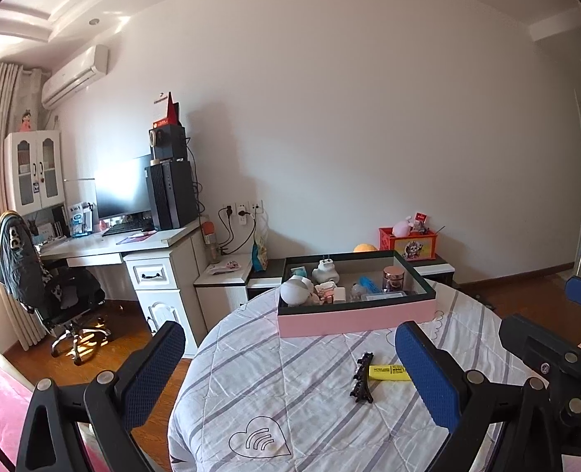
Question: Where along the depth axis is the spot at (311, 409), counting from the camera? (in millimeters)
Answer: 261 millimeters

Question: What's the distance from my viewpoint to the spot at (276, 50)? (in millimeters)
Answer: 1346 millimeters

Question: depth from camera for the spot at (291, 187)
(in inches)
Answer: 61.5 inches

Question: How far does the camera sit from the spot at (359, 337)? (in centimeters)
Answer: 39.4 centimeters

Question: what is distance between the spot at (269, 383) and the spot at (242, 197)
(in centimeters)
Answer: 138.5 centimeters

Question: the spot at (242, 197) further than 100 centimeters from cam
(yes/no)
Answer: yes

